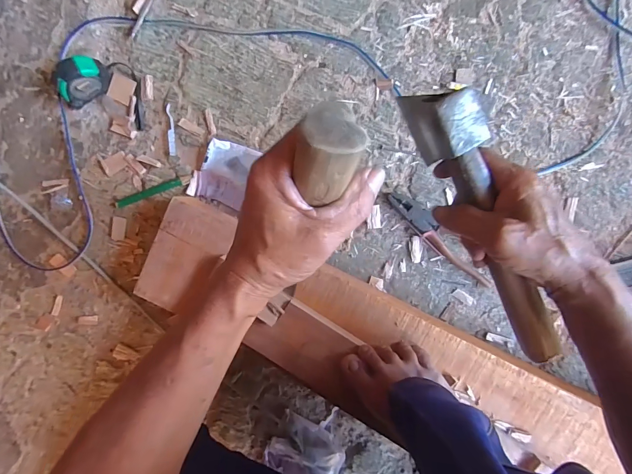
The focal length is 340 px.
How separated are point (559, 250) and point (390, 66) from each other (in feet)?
1.184

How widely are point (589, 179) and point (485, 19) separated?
0.884 ft

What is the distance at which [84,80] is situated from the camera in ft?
1.590

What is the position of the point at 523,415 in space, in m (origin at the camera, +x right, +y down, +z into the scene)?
(0.281, 0.241, 0.459)

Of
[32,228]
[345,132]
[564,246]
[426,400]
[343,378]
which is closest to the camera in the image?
[345,132]

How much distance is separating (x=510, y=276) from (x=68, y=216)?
626mm

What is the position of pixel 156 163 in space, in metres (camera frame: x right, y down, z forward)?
(-0.245, -0.113, 0.521)

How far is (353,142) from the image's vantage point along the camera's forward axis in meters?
0.179

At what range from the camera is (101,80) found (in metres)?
0.508

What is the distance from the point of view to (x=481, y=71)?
1.584 feet

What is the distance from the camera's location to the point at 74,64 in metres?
0.475

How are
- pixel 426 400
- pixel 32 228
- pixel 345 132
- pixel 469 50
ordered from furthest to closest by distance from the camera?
pixel 32 228
pixel 469 50
pixel 426 400
pixel 345 132

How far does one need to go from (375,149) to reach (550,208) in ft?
0.936

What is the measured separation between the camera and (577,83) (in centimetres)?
47.2

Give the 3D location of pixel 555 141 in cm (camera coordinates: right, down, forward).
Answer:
(34.2, -13.7, 48.3)

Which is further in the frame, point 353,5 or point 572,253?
point 353,5

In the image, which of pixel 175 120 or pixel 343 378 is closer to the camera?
pixel 343 378

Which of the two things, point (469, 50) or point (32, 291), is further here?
point (32, 291)

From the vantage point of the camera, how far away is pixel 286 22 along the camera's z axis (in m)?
0.494

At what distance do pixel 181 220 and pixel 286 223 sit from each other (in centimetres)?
30.2

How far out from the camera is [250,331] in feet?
1.470

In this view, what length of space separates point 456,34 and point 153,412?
0.568m

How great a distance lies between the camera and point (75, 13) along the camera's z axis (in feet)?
1.688
